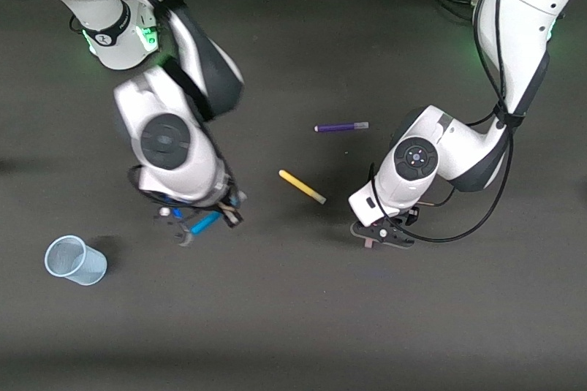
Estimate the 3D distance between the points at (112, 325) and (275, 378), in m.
0.371
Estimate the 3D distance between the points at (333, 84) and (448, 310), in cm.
61.3
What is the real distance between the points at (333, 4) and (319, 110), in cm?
32.9
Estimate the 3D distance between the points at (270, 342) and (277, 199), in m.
0.325
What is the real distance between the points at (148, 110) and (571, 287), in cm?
92.1
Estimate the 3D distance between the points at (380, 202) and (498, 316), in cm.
39.3
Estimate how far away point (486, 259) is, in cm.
105.2
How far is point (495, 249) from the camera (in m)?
1.054
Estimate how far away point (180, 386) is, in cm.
98.6
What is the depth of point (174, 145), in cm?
56.7
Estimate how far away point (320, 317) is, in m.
1.023
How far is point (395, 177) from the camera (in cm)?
74.9
